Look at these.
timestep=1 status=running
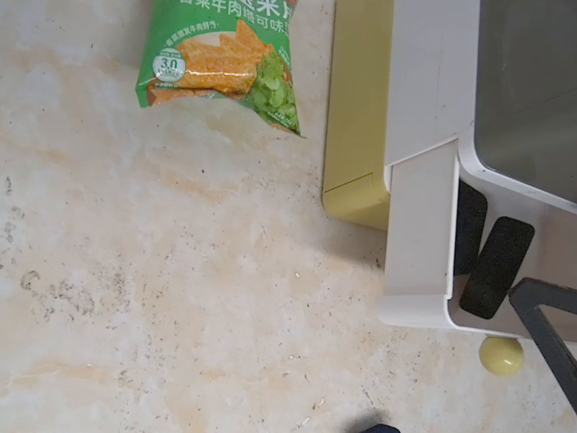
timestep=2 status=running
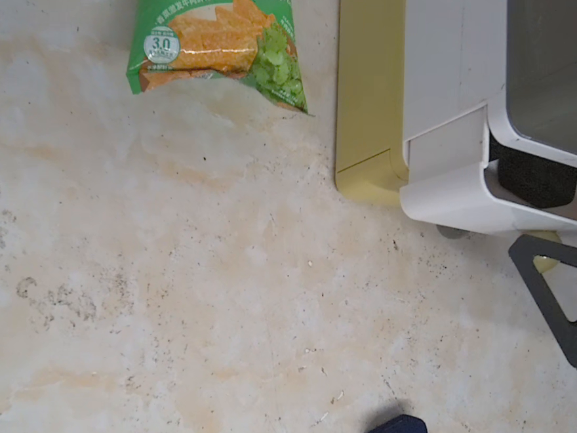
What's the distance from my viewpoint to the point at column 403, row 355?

38.9 cm

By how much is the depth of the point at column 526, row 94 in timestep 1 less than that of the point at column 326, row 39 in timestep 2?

12.5 cm

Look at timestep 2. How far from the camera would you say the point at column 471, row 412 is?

42.4 cm

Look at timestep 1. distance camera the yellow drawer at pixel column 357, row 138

36.6 cm

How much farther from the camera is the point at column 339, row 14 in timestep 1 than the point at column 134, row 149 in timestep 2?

13.7 cm

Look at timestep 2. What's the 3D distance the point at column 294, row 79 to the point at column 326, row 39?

9.6 cm

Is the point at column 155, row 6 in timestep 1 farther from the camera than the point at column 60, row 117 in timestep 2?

Yes

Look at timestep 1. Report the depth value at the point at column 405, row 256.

30.5 cm

